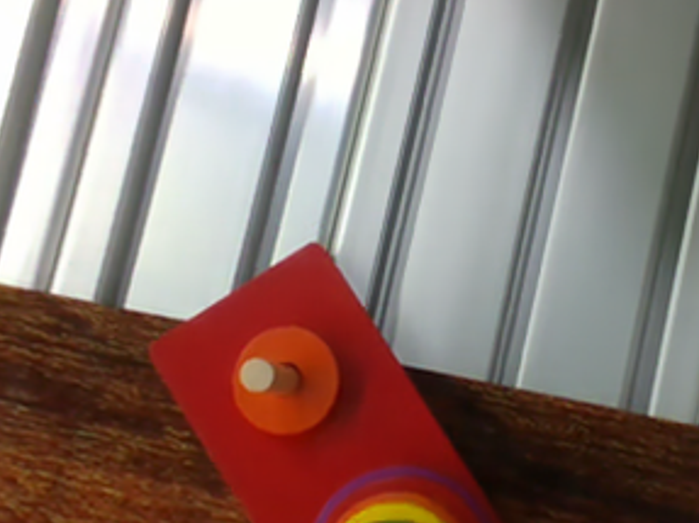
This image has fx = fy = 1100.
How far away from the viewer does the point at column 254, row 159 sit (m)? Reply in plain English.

Approximately 0.333 m.

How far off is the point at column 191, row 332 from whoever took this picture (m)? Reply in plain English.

That's 0.310 m.

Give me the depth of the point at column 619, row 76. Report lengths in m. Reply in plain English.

I'd estimate 0.327 m.

